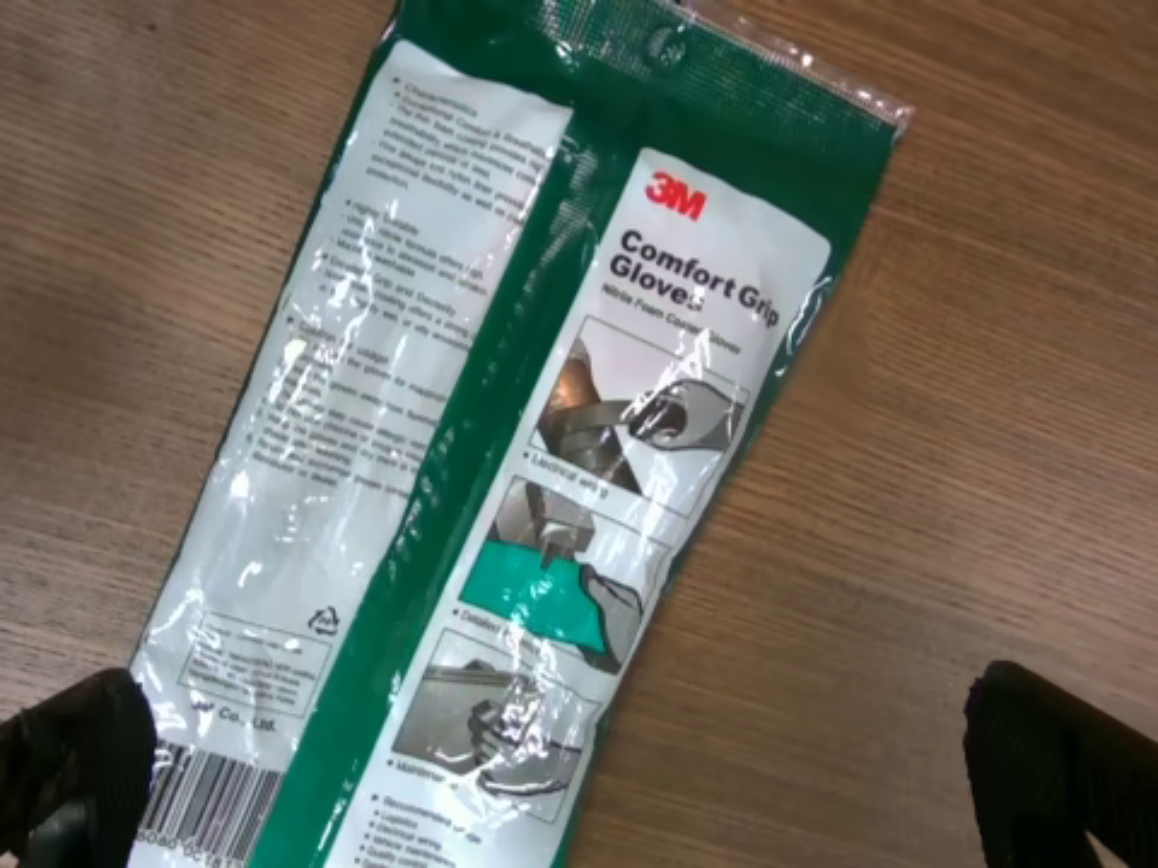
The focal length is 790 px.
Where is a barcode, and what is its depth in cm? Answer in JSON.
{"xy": [213, 794], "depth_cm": 21.4}
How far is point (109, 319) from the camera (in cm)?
21.2
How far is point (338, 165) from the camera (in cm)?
20.3
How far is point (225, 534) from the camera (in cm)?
20.8
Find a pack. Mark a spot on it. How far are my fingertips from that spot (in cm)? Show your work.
Where the fingertips would meet: at (556, 712), depth ~ 9.5 cm
Pack: at (611, 160), depth ~ 20.7 cm
Ahead = object depth - fingertip depth = 20.7 - 9.5 = 11.2 cm
Right of the fingertips ~ 1.3 cm
Down from the fingertips ~ -10.6 cm
Straight-line distance = sqrt(ahead**2 + right**2 + down**2) = sqrt(11.2**2 + 1.3**2 + (-10.6)**2) = 15.5 cm
